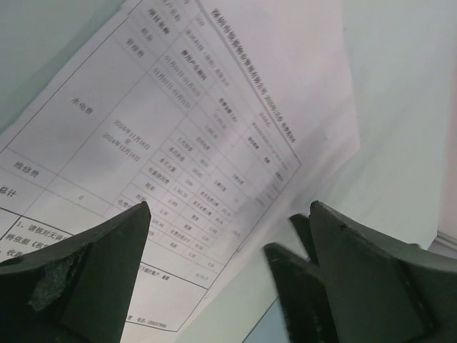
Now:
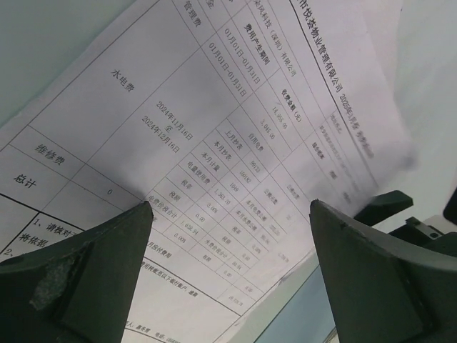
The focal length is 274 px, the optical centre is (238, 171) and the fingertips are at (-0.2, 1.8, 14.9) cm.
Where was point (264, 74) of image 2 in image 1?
[203, 88]
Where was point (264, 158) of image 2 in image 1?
[211, 155]
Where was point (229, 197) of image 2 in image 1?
[186, 191]
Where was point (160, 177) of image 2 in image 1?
[126, 183]
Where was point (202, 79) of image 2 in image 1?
[151, 98]
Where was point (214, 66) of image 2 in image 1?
[160, 86]
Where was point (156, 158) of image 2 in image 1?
[120, 166]
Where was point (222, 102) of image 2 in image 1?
[171, 115]
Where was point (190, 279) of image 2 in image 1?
[161, 266]
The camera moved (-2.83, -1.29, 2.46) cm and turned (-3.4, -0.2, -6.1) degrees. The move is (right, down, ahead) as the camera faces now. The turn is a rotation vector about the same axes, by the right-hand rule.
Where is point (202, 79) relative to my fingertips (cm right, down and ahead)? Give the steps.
In image 1: (151, 98)
Lens distortion: small
Corrected for the turn = (151, 98) rotated by (3.4, 0.2, 6.1) degrees = (160, 71)
Shift in x = 160 − 202 = -42 px
Pixels from centre = 160 − 238 = -78 px
Depth = (focal length × move right − pixels from centre × move ahead) / shift = (274 × (-2.83) − (-78) × 2.46) / (-42) = (-775.42 − (-191.88)) / (-42) = -583.54 / (-42) = 13.9 cm
Right of the camera = (x − centre x) × depth / focal length = (202 − 238) × 13.9 / 274 = -1.8 cm
Down from the camera = (y − centre y) × depth / focal length = (79 − 171) × 13.9 / 274 = -4.7 cm
Offset = (right, down, depth) − fingertips = (-1.8, -4.7, 13.9) − (-0.2, 1.8, 14.9) = (-1.6, -6.5, -1.0) cm
Between the fingers? no
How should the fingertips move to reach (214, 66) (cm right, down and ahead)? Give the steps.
In image 1: (160, 86)
Lens distortion: small
Corrected for the turn = (160, 86) rotated by (3.4, 0.2, 6.1) degrees = (170, 60)
Shift in x = 170 − 214 = -44 px
Pixels from centre = 170 − 238 = -68 px
Depth = (focal length × move right − pixels from centre × move ahead) / shift = (274 × (-2.83) − (-68) × 2.46) / (-44) = (-775.42 − (-167.28)) / (-44) = -608.14 / (-44) = 13.8 cm
Right of the camera = (x − centre x) × depth / focal length = (214 − 238) × 13.8 / 274 = -1.2 cm
Down from the camera = (y − centre y) × depth / focal length = (66 − 171) × 13.8 / 274 = -5.3 cm
Offset = (right, down, depth) − fingertips = (-1.2, -5.3, 13.8) − (-0.2, 1.8, 14.9) = (-1.0, -7.1, -1.1) cm
Between the fingers? no
